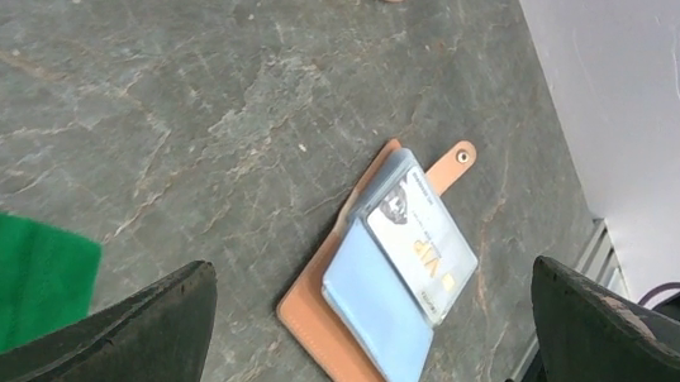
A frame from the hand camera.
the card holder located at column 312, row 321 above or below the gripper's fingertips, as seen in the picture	below
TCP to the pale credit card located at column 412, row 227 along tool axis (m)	0.121
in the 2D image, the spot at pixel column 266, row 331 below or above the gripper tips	below
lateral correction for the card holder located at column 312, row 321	left
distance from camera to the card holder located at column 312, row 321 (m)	0.273
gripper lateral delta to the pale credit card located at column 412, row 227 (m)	right by 0.023
